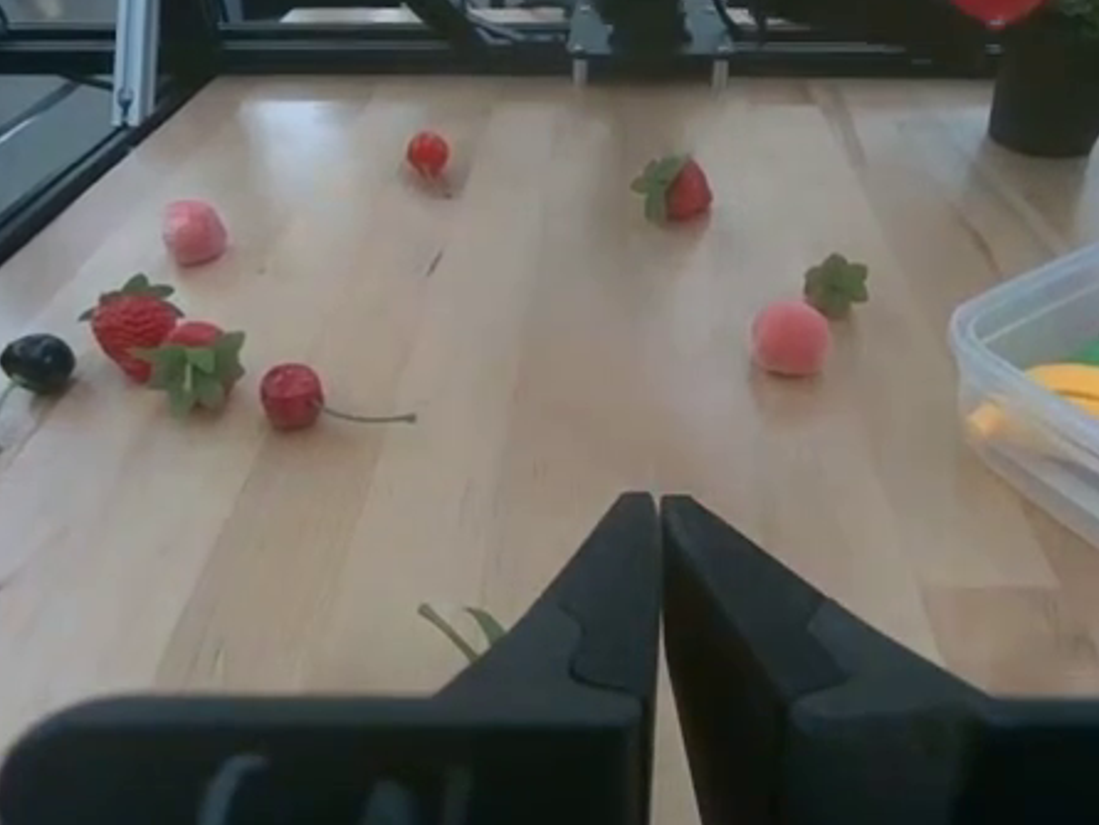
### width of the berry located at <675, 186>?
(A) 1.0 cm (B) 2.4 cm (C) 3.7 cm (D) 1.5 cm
(C)

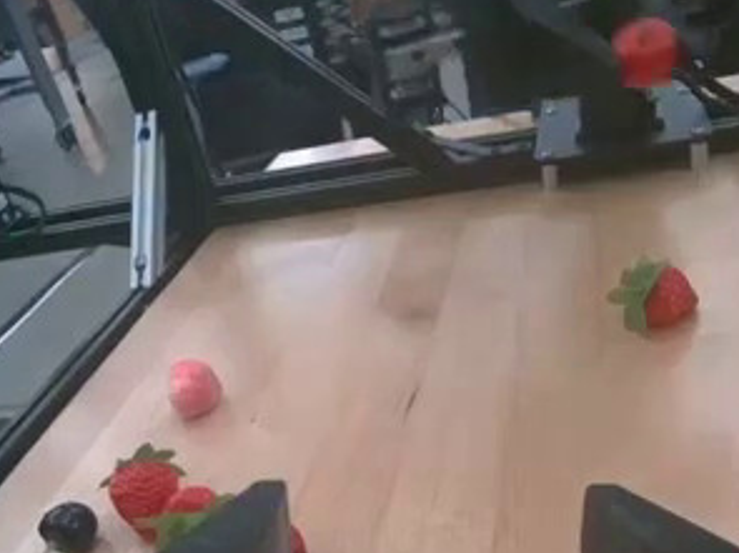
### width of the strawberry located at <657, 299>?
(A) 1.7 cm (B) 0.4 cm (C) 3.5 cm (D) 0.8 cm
(C)

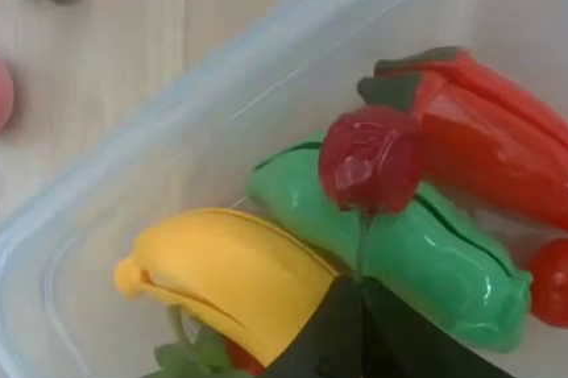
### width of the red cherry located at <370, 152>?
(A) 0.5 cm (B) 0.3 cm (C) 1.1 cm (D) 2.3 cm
(D)

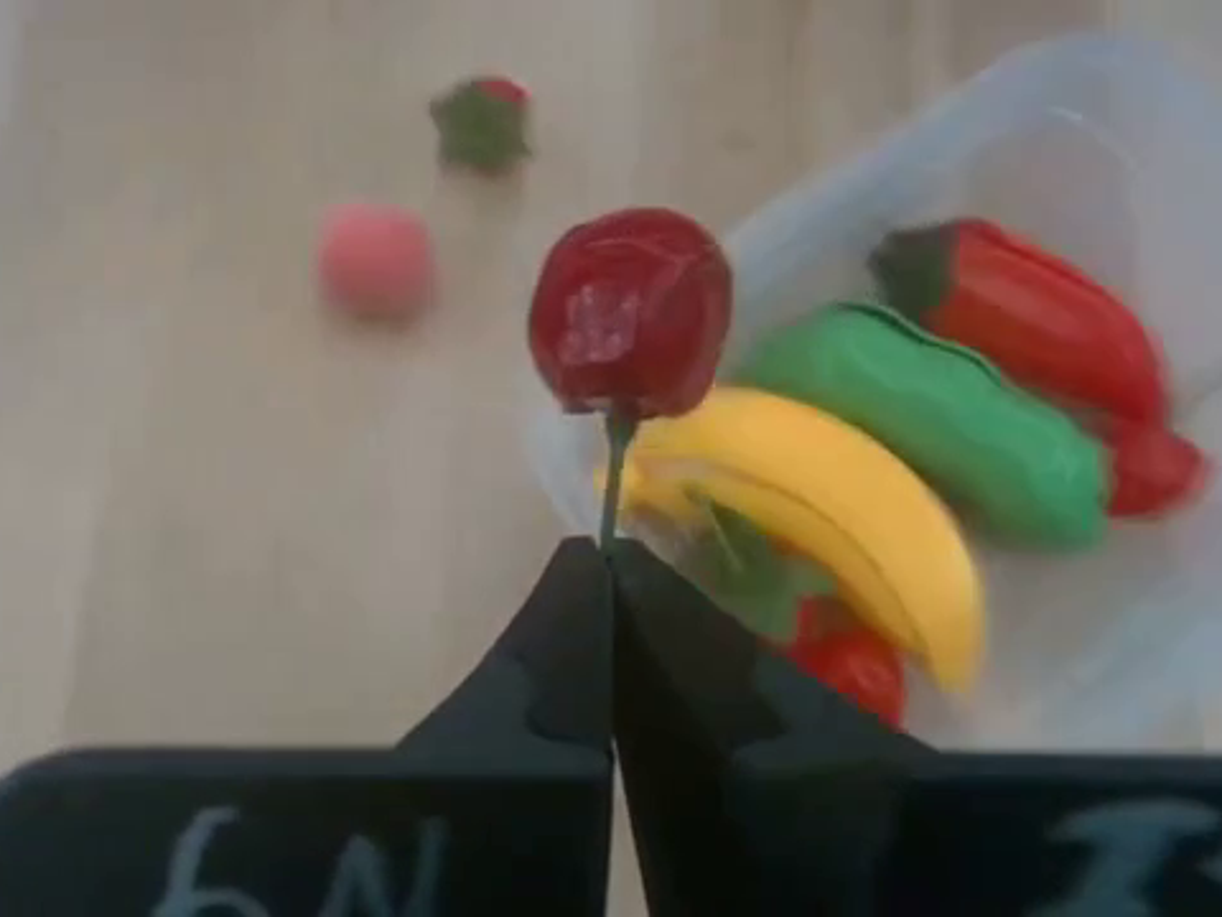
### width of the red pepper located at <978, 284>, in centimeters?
3.0 cm

